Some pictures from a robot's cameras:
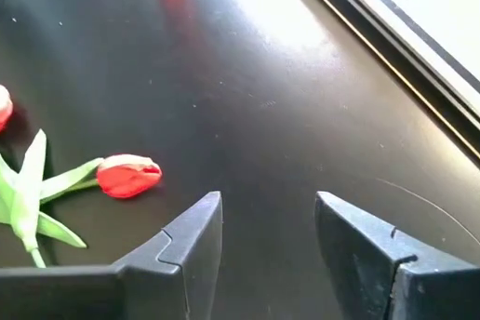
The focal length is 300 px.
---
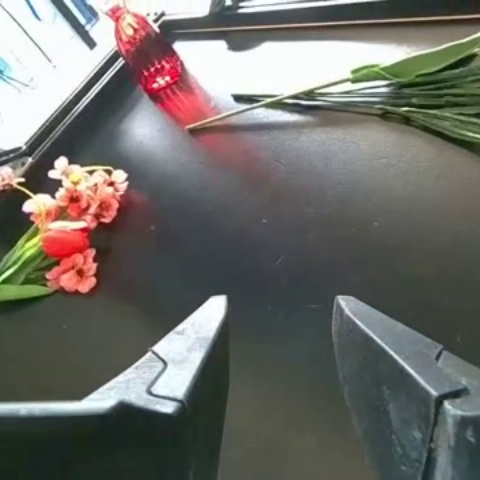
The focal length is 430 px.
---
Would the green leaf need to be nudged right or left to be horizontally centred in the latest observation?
Left
